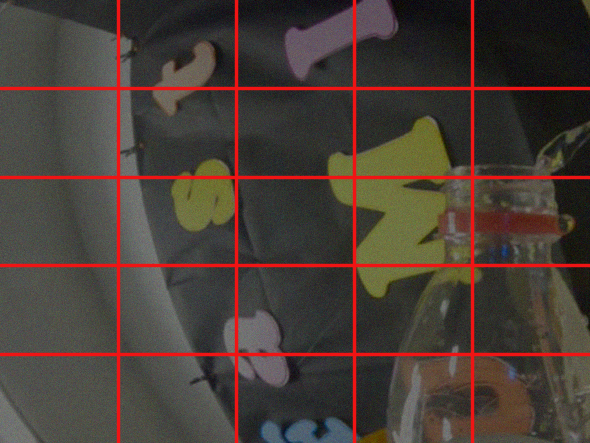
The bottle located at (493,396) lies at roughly 8 cm from the camera.
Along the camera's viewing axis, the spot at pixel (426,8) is 80 cm out.
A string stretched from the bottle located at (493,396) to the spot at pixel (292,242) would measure 98 cm.
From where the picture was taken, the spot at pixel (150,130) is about 140 cm away.
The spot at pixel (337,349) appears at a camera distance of 101 cm.
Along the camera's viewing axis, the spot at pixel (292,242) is 106 cm out.
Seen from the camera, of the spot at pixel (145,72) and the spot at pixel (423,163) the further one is the spot at pixel (145,72).
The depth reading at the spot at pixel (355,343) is 98 cm.
